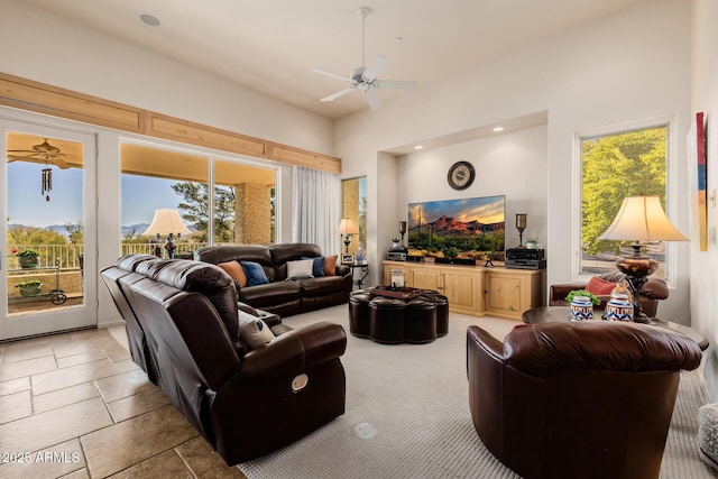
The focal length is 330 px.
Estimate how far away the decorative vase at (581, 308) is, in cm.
214.6
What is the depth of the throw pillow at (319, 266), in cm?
539.8
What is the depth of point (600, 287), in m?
3.13
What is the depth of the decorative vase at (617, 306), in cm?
202.1
